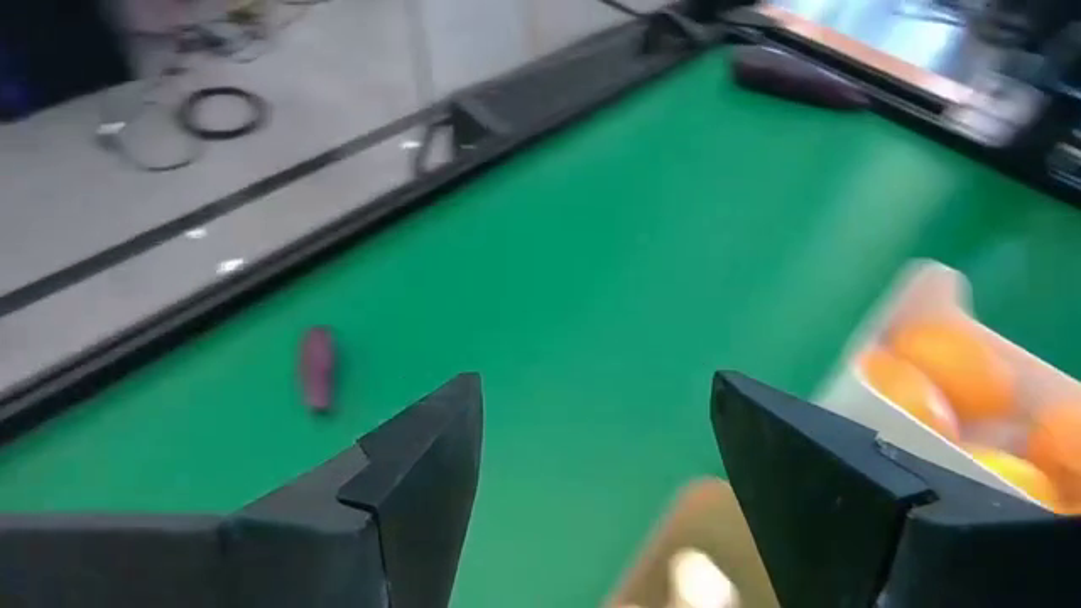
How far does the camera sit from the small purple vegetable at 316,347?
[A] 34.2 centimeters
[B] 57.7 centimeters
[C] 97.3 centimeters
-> [A] 34.2 centimeters
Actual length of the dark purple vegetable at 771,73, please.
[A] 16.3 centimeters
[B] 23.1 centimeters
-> [A] 16.3 centimeters
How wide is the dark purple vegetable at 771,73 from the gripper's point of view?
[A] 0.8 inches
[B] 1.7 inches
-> [B] 1.7 inches
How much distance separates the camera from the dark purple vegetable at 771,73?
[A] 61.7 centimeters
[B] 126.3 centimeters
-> [A] 61.7 centimeters
